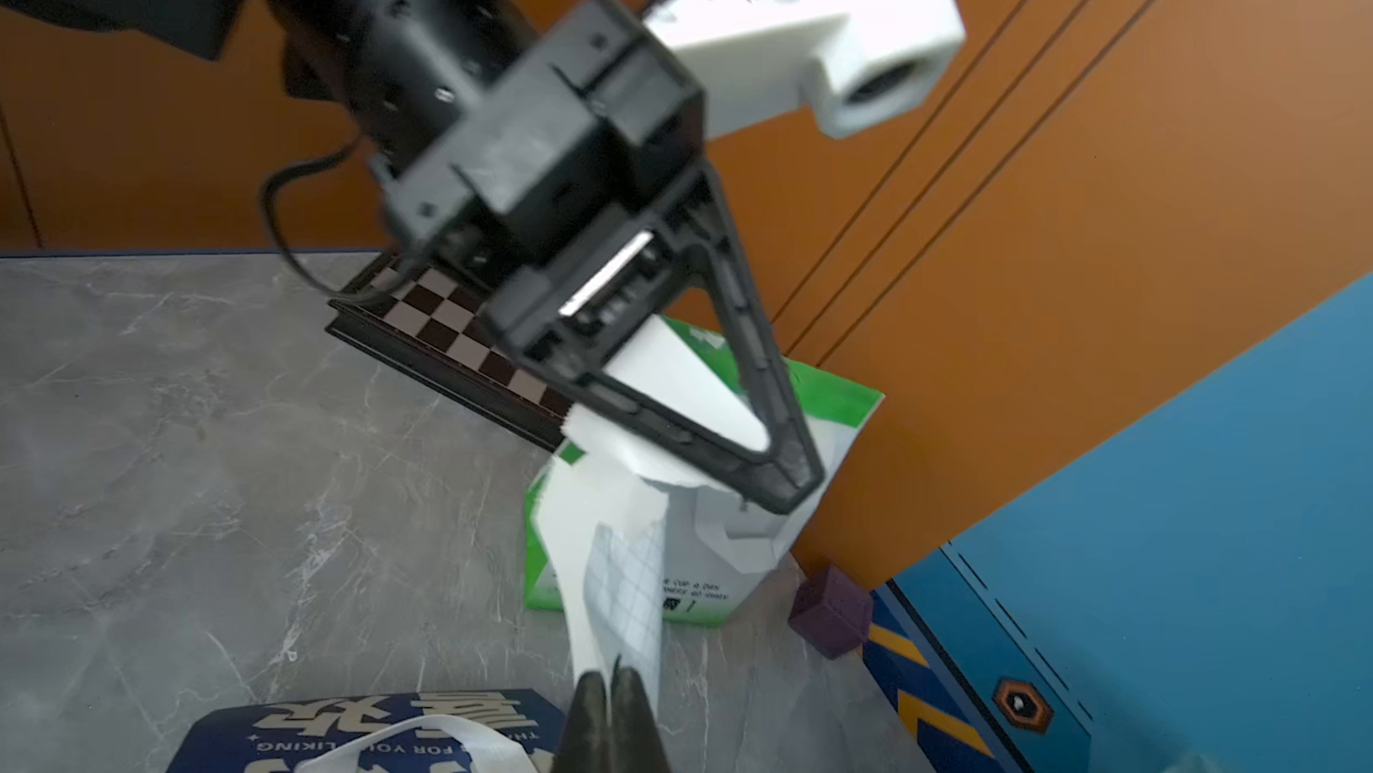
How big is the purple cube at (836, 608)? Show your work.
Actual size ~ 7.4 cm
Edges: (808, 641), (857, 585)
Apparent size = sqrt((857 - 808)**2 + (641 - 585)**2) = 74 px
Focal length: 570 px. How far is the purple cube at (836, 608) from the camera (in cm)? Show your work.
Depth = focal length * actual size / apparent size = 570 * 7.4 / 74 = 57.0 cm
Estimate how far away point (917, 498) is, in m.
0.564
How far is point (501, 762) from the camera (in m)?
0.283
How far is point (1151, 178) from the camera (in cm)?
40.5
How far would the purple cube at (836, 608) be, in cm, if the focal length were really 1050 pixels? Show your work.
Depth = focal length * actual size / apparent size = 1050 * 7.4 / 74 = 105.0 cm
